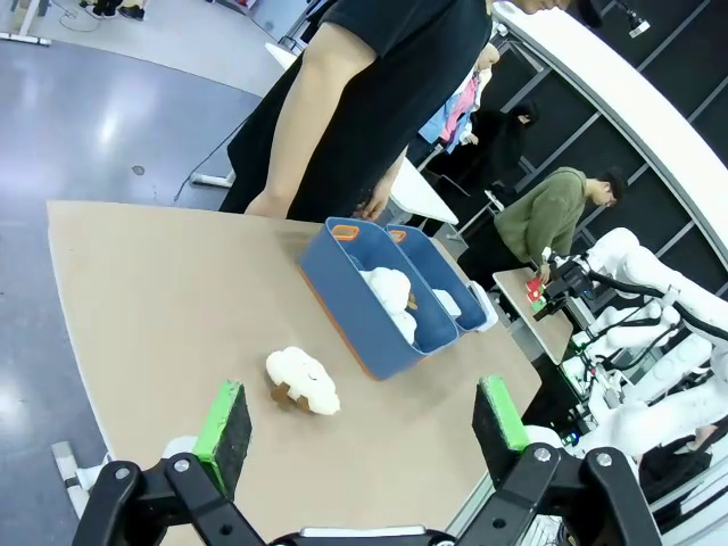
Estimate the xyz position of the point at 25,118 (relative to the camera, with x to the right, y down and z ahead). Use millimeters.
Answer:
(-1629, -772, 1392)

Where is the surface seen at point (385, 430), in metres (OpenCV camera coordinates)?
(0.031, 0.220, 0.571)

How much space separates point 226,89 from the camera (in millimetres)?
3078

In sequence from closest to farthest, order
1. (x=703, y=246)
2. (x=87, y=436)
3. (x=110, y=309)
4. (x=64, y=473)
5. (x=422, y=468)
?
(x=110, y=309)
(x=422, y=468)
(x=64, y=473)
(x=87, y=436)
(x=703, y=246)

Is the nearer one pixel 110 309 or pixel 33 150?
pixel 110 309

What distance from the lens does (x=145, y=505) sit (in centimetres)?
8.7

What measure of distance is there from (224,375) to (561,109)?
16.208 ft

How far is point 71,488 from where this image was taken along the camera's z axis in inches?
32.25

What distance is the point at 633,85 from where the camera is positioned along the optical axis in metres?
3.578

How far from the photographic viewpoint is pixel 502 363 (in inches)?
41.39

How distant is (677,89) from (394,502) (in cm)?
510.0

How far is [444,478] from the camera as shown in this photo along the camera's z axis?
0.585m

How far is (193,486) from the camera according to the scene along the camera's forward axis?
3.49 inches

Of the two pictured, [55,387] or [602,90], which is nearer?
[55,387]

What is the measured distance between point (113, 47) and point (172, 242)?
2.843m

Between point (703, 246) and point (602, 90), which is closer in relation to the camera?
point (703, 246)

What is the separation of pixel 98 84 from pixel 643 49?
529.8 cm

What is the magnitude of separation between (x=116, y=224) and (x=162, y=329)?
161 millimetres

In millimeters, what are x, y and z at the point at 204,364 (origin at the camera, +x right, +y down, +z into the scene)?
(-180, 97, 437)

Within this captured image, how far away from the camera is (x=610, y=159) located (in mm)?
3904

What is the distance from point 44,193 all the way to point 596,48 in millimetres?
5272

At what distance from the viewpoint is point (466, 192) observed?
3458 millimetres

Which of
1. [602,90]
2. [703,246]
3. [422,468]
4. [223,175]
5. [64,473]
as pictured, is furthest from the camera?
[602,90]
